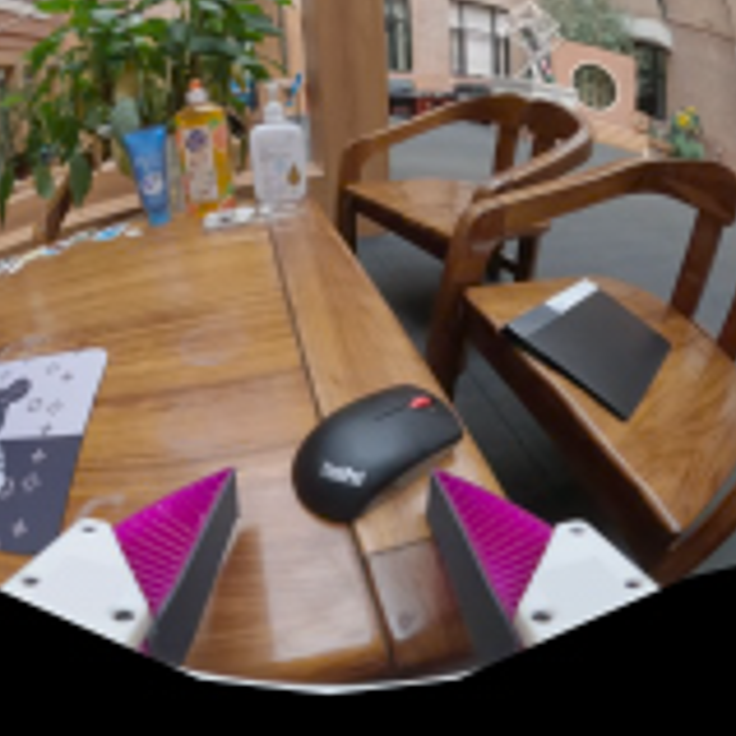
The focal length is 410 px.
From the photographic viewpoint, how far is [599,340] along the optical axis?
58.3cm

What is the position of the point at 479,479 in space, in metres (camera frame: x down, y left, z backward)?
(0.064, -0.064, -0.220)

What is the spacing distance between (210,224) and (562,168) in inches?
33.37

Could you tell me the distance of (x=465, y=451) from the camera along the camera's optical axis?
0.24 metres

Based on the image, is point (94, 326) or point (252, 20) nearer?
point (94, 326)

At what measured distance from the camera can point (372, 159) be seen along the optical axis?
1.59 meters

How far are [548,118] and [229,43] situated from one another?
3.225 feet

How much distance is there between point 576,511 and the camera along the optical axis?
822 mm

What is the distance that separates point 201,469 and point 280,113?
54.5cm

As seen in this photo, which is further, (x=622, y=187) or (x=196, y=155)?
(x=622, y=187)

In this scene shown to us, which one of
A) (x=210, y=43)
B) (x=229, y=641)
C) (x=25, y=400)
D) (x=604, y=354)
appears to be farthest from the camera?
(x=210, y=43)

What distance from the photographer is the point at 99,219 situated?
1307 millimetres

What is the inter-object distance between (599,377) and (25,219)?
2.54 meters

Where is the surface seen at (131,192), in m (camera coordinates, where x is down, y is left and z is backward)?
(-0.817, 1.108, -1.546)

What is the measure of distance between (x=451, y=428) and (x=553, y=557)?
0.13 metres

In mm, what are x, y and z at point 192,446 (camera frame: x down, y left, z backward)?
(52, 109, -235)

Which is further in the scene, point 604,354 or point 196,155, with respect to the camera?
point 604,354

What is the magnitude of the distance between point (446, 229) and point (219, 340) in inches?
29.33

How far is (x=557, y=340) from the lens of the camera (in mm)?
570

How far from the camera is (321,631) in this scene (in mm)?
154

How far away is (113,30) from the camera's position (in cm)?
56.8

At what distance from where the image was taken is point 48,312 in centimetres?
35.8

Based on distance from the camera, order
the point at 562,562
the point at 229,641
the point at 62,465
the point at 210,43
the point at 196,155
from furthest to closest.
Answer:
the point at 210,43, the point at 196,155, the point at 62,465, the point at 229,641, the point at 562,562
